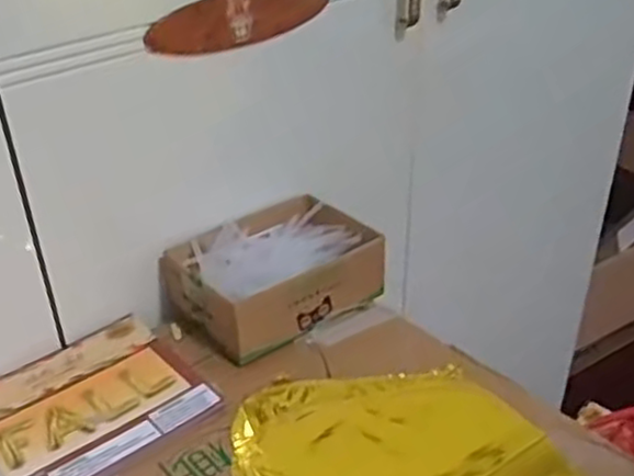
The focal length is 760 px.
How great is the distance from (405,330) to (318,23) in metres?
0.372

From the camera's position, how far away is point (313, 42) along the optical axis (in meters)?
0.892

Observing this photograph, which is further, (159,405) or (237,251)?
(237,251)

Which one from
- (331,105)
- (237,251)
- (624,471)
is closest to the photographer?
(624,471)

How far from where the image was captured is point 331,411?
24.95 inches

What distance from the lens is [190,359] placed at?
0.703m

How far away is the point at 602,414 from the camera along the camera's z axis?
1.057m

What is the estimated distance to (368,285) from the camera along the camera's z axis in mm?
761

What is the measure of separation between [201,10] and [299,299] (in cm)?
27.4

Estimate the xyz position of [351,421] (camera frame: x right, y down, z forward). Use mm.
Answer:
(28, 150, 620)

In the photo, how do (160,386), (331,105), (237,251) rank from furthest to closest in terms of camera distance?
(331,105) > (237,251) > (160,386)

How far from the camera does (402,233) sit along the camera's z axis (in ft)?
3.281

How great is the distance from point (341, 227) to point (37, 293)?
11.98 inches

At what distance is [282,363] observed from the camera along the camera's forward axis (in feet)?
2.295

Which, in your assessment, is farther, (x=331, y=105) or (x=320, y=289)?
(x=331, y=105)

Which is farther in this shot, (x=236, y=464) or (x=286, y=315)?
(x=286, y=315)

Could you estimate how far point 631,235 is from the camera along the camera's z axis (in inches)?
69.37

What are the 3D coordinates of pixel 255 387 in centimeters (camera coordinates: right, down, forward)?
(-5.6, 13.4, 67.4)

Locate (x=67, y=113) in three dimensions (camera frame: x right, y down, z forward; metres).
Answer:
(-0.212, -0.105, 0.640)

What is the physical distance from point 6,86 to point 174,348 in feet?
0.909

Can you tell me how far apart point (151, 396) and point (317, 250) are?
0.729ft

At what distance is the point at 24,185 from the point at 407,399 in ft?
1.201

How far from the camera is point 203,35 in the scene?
67.8 centimetres
